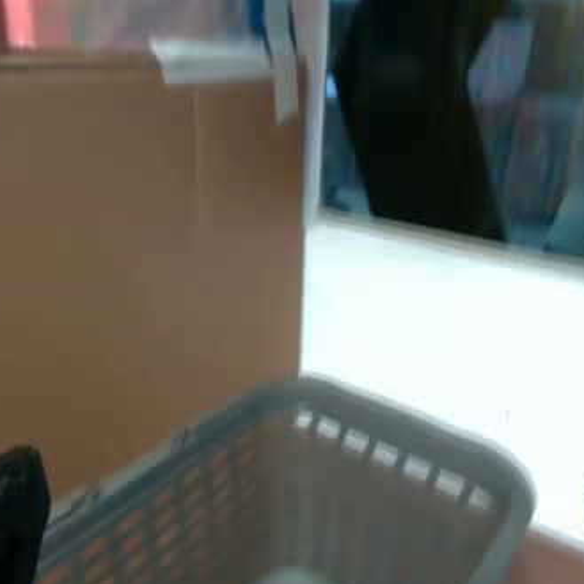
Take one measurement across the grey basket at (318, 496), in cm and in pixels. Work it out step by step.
True span: about 35.0 cm
Edge pixels: (100, 486), (529, 486)
Apparent span = 529 - 100 = 429 px
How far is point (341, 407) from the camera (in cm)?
58.6
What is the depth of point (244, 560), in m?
0.639
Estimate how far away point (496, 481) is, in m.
0.499
